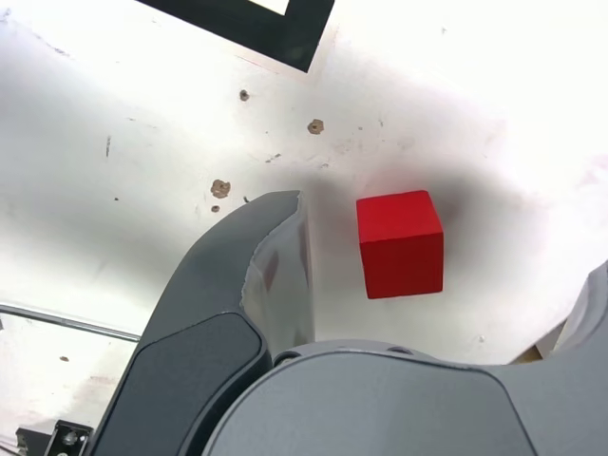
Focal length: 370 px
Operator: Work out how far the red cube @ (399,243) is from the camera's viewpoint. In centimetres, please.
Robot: approximately 17.5 cm
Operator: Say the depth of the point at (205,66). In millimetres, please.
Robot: approximately 173 mm
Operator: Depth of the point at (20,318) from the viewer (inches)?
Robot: approximately 11.4 in
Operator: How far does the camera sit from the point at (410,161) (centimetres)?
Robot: approximately 19.5 cm
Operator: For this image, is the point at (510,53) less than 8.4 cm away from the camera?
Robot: nope
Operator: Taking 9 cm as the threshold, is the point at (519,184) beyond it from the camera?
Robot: yep
